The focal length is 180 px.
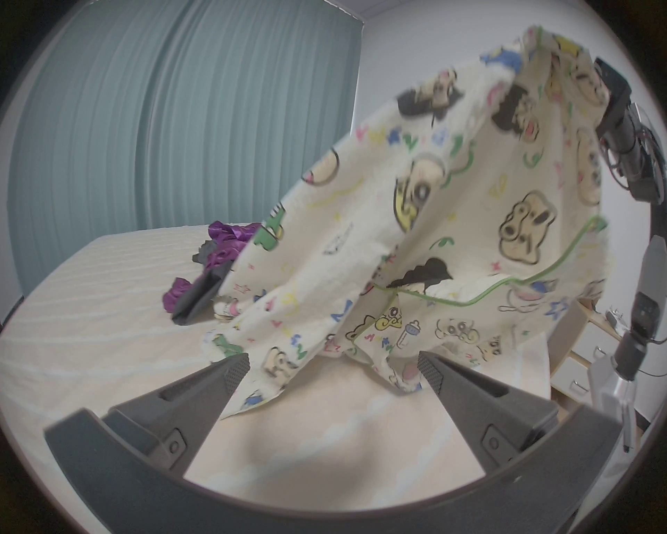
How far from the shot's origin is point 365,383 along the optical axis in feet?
0.64

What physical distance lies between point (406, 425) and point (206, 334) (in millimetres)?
271

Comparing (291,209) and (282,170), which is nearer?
(291,209)

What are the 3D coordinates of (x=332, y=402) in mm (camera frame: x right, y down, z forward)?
(1, 144, 164)

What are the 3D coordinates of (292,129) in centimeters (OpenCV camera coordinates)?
(-33.3, -114.8, 127.0)

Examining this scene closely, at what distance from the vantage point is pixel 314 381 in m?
0.19

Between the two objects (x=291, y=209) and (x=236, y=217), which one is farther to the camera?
(x=236, y=217)

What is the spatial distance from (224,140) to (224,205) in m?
0.48

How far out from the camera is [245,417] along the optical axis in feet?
0.42

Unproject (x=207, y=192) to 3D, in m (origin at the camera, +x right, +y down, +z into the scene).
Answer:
(-0.904, -0.541, 1.091)

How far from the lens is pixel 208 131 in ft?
3.00

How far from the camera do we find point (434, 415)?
5.97 inches

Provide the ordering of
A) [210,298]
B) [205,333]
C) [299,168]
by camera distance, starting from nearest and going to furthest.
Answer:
[205,333] < [210,298] < [299,168]

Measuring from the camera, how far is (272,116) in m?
1.12

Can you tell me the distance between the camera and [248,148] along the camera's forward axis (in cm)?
114.1

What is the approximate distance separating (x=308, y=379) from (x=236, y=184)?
144.5 centimetres

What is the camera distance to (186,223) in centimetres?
106.6

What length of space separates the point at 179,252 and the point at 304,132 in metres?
1.42

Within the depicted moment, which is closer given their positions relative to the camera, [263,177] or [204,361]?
[204,361]

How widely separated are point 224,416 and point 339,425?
110 mm

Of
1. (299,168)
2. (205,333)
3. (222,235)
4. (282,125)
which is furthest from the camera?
(299,168)

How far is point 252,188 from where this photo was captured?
1.28 metres

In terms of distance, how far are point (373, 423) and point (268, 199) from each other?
5.108ft
